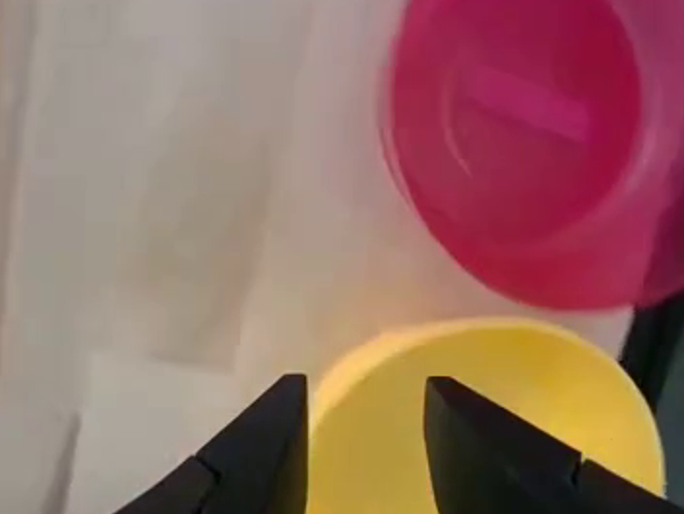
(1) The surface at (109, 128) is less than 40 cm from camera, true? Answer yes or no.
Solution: Yes
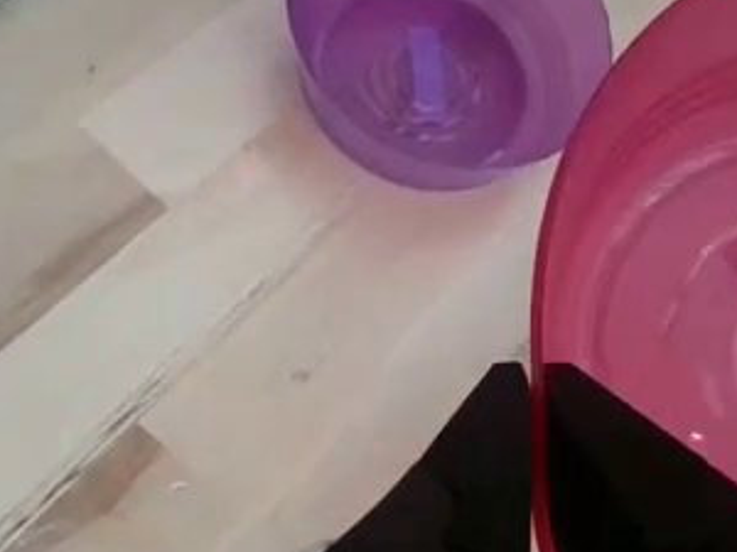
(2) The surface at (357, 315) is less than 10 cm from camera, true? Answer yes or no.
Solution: No
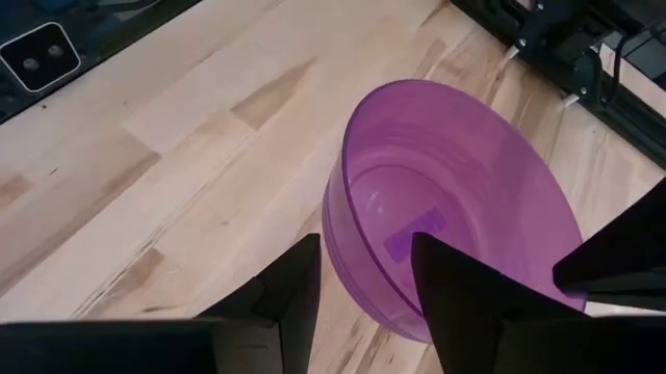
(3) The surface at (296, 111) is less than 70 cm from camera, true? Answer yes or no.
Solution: Yes
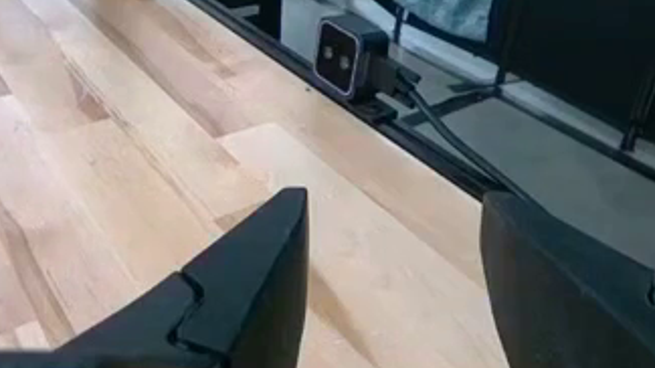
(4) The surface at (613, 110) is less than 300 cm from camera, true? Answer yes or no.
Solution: Yes
